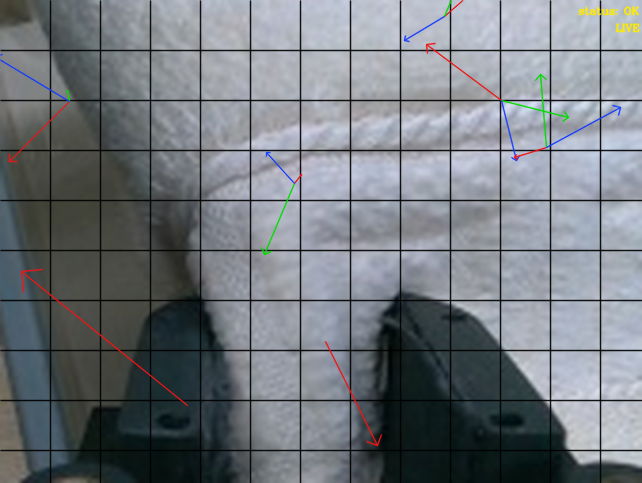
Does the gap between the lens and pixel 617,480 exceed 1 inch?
yes

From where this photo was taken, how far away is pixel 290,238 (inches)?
3.9 inches

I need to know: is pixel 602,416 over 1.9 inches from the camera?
yes

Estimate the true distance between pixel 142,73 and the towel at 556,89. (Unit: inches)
2.3 inches

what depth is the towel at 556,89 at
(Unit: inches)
4.8 inches

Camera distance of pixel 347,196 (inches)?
4.0 inches

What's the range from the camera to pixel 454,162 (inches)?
4.4 inches

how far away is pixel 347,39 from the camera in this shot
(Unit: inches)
4.5 inches

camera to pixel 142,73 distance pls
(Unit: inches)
4.3 inches

